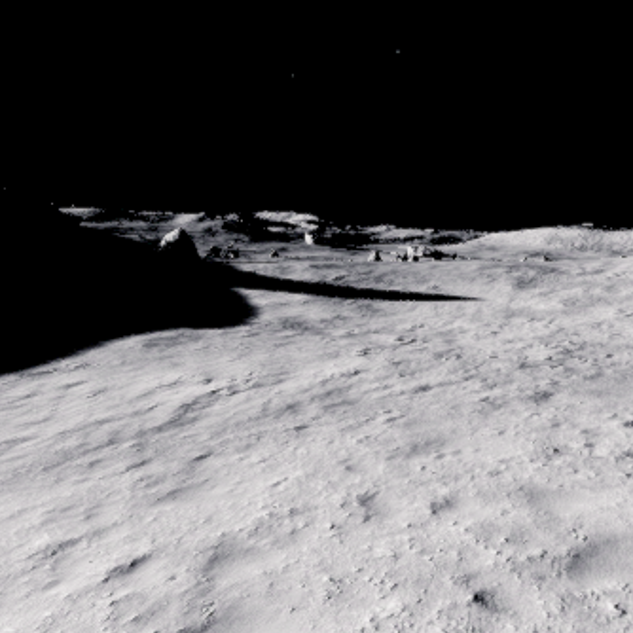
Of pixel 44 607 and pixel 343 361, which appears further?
pixel 343 361

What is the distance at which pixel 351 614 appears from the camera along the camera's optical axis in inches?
223

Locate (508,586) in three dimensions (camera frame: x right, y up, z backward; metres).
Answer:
(1.85, -2.66, -5.95)

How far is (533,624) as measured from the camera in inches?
209

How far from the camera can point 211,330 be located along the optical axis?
99.5 ft

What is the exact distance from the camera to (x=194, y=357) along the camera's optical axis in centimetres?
2220

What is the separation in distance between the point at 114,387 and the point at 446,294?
96.4 feet

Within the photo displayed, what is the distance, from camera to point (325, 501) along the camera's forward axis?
8500 mm

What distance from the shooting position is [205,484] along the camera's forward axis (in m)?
9.74

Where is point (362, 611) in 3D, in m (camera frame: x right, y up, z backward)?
(0.43, -2.86, -5.72)

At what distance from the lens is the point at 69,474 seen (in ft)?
35.6

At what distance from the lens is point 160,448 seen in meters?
11.9

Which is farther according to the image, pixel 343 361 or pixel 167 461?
pixel 343 361

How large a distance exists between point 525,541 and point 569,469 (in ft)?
8.50

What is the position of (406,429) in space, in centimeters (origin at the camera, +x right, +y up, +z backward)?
(167, -221, -1171)

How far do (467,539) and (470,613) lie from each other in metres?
1.52

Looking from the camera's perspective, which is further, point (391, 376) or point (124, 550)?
point (391, 376)

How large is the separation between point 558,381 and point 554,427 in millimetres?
3929

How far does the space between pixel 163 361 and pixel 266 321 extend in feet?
43.0

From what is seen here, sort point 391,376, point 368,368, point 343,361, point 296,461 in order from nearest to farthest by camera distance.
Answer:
point 296,461
point 391,376
point 368,368
point 343,361

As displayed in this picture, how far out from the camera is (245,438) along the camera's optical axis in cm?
1201

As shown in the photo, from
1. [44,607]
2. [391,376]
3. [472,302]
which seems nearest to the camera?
[44,607]

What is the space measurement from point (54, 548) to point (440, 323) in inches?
1026
